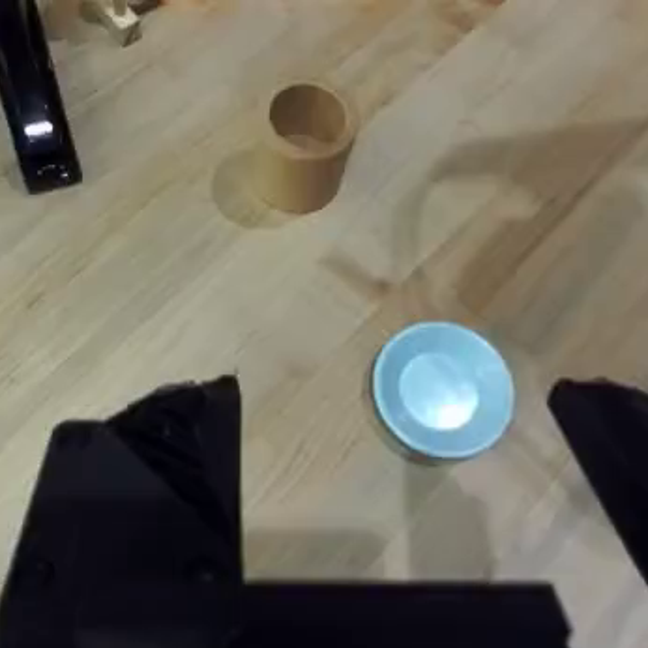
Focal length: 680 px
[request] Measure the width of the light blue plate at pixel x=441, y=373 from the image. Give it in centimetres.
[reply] 8.0 cm
